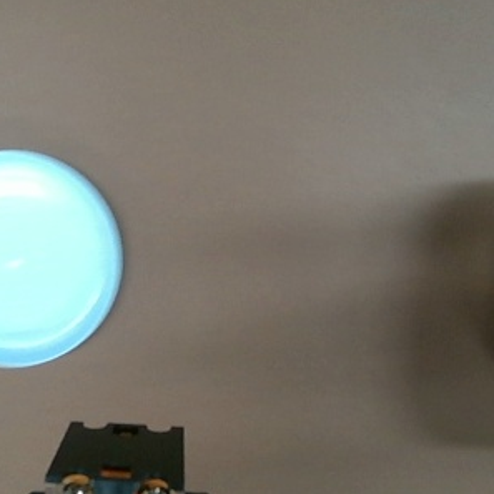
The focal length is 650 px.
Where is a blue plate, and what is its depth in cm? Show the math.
Position in the image: (10, 255)
Edges: (10, 150), (10, 366)
Size in the image = 366 - 150 = 216 px
Real size ≈ 18.6 cm
Depth = focal length × real size / size in the image = 650 × 18.6 / 216 = 56.0 cm
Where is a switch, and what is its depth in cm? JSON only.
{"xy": [113, 489], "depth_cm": 13.4}
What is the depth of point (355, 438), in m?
0.620
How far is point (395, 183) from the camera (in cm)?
58.5
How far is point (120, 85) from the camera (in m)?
0.556
